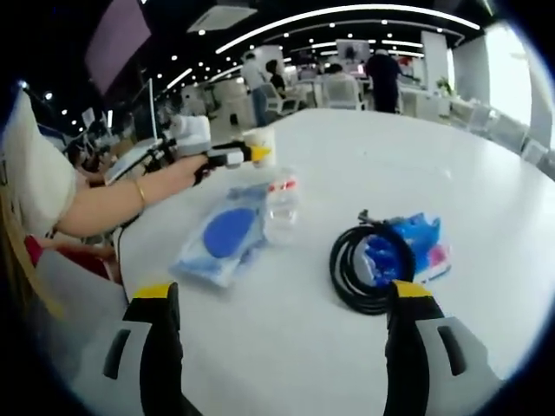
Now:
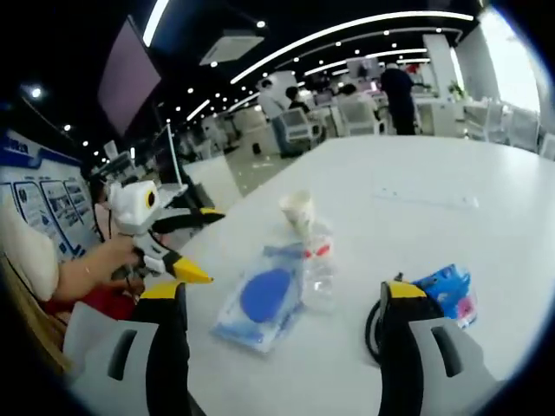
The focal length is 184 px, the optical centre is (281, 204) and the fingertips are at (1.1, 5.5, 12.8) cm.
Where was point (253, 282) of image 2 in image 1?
[216, 221]
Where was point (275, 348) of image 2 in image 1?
[235, 283]
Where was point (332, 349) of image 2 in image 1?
[295, 285]
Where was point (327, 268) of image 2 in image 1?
[289, 201]
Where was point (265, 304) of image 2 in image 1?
[227, 241]
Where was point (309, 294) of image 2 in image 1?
[270, 227]
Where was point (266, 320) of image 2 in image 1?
[227, 255]
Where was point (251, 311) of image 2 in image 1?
[212, 248]
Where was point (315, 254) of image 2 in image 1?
[278, 188]
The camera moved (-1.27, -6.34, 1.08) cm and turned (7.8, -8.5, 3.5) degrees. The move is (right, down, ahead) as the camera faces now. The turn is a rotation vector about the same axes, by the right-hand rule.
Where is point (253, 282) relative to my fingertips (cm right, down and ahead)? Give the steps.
Match in image 1: (216, 221)
Lens distortion: too large to triangulate
Depth by eye ≈ 30.3 cm
Right of the camera ≈ -5.0 cm
Down from the camera ≈ 14.0 cm
Offset = (right, down, depth) − fingertips = (-5.0, 14.0, 30.3) − (1.1, 5.5, 12.8) = (-6.1, 8.5, 17.5) cm
Would the fingertips close on that exact spot? no
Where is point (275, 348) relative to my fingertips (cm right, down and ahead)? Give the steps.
Match in image 1: (235, 283)
Lens distortion: too large to triangulate
Depth by eye ≈ 19.8 cm
Right of the camera ≈ -0.9 cm
Down from the camera ≈ 20.1 cm
Offset = (right, down, depth) − fingertips = (-0.9, 20.1, 19.8) − (1.1, 5.5, 12.8) = (-2.0, 14.6, 7.0) cm
Would the fingertips close on that exact spot? no
